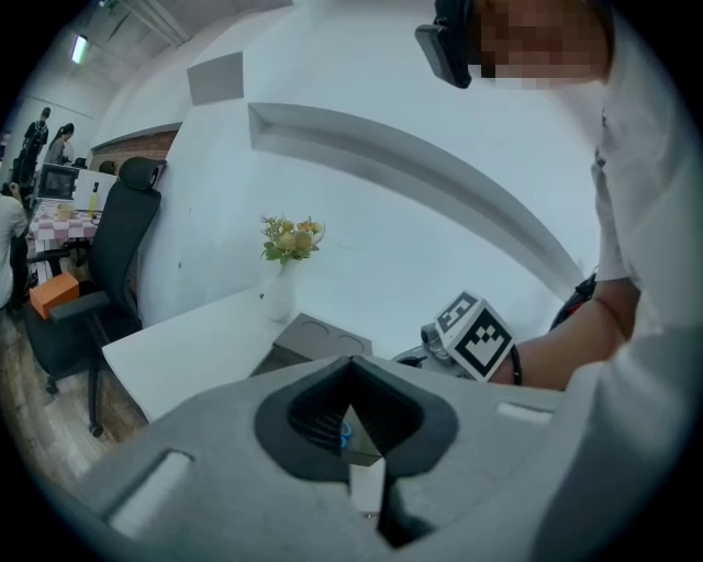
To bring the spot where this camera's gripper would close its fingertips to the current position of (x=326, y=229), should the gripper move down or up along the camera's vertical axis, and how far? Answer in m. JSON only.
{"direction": "up", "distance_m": 0.254}

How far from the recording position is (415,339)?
69.5cm

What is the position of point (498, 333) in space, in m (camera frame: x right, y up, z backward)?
(0.145, -0.053, -0.129)

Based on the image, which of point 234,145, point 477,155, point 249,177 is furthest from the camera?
point 249,177

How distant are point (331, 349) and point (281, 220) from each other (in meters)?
0.383

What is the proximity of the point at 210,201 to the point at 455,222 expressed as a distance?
103.4 centimetres

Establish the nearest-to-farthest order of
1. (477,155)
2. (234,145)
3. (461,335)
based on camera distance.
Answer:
(461,335) → (477,155) → (234,145)

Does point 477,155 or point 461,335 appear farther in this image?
point 477,155

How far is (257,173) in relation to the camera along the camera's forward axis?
614mm

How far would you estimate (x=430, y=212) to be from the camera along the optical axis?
2.017 ft

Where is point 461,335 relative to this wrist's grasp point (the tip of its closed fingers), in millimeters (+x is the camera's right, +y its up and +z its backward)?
(97, 0, -27)

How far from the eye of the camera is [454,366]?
148mm

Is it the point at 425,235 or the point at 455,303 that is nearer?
the point at 455,303

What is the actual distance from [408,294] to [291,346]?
1.639 ft

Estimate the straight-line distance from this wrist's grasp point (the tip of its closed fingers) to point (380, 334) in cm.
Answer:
62.7

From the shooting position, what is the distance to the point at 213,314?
369 millimetres

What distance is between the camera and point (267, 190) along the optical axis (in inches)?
24.61

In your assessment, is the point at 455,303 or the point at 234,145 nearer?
the point at 455,303

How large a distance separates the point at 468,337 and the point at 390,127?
2.091 feet

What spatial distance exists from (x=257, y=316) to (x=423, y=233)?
2.212 ft

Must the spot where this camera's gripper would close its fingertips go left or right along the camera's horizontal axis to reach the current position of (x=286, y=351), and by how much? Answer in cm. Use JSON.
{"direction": "left", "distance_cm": 14.9}

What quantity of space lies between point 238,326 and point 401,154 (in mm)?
817

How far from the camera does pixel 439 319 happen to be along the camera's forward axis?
19.3cm

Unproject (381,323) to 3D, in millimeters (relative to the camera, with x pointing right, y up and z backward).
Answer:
(129, -186, -690)

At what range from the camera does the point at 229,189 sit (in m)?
0.589

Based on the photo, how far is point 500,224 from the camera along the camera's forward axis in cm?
60.3

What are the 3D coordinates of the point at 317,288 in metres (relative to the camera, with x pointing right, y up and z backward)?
(-0.139, -0.034, -0.678)
